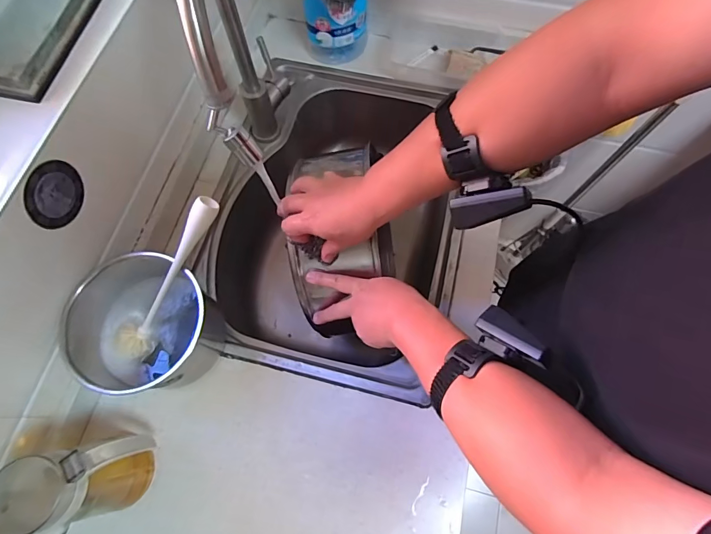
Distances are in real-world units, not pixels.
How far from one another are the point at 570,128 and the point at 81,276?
0.64 meters

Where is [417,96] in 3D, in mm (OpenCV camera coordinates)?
(121, -331, 767)

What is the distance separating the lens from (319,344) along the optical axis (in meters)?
0.77

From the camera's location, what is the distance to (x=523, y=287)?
0.63m

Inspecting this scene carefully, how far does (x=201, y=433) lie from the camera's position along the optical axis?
0.55 m

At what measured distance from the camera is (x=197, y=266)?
0.64 m

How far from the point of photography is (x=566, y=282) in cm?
43.8

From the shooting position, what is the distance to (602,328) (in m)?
0.34

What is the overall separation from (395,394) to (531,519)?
1.033 feet

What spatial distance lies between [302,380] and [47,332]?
1.185ft

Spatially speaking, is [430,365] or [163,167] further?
[163,167]

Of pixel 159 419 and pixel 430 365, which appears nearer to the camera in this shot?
pixel 430 365

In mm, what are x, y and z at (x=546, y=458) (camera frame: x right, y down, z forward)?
(126, 126, 260)

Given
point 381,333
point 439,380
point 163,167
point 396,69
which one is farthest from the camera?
point 396,69

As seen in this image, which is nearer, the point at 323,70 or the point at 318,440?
the point at 318,440

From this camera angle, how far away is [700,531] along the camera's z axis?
18.5 cm

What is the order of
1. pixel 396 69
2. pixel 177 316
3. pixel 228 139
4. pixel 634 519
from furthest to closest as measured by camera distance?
pixel 396 69 > pixel 177 316 > pixel 228 139 > pixel 634 519

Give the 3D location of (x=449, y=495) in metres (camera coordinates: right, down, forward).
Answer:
(0.126, 0.305, 0.527)

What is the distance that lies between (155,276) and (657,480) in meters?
0.59

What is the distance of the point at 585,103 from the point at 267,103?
0.55m

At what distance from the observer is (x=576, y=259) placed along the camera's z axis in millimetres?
424

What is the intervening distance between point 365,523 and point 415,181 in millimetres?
443

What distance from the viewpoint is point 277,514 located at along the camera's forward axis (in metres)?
0.52
